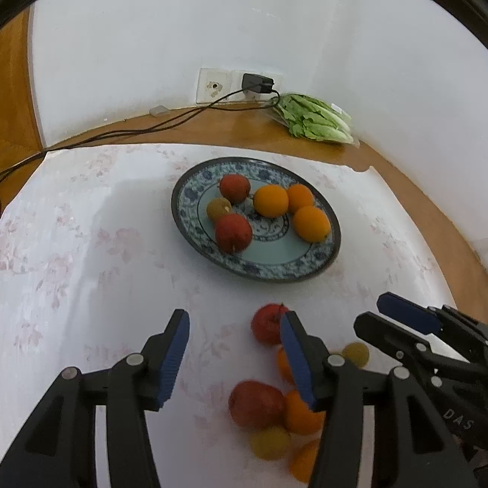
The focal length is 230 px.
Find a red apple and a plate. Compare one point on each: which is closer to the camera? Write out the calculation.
Red apple: pixel (268, 323), depth ≈ 14.6 cm
Plate: pixel (321, 262), depth ≈ 20.1 cm
Compare the depths: 14.6 < 20.1
Closer: red apple
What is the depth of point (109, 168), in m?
0.250
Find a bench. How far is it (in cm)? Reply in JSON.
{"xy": [228, 129], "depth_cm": 37.7}
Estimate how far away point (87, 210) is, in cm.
20.2
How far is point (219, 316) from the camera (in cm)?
16.9
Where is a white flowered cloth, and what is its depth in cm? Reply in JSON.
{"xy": [74, 262], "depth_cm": 16.5}
